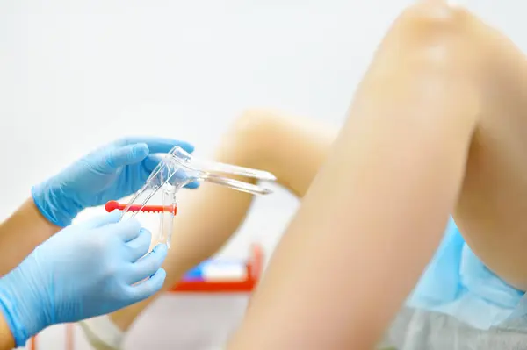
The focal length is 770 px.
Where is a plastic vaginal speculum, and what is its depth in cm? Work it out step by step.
Position in the image: (177, 180)
Edges: (105, 208), (272, 175)
Span in pixels = √((272 − 105)² + (208 − 175)²) = 170 px
Actual span ≈ 16.8 cm
Depth = focal length × actual span / span in pixels = 770 × 16.8 / 170 = 76.1 cm
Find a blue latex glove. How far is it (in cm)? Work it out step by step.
Position in the image: (102, 177)
Edges: (39, 207), (184, 142)
Span in pixels = √((184 − 39)² + (207 − 142)²) = 159 px
Actual span ≈ 17.2 cm
Depth = focal length × actual span / span in pixels = 770 × 17.2 / 159 = 83.3 cm
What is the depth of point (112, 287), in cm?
67.3
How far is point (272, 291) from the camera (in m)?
0.597
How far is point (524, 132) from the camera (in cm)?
64.9
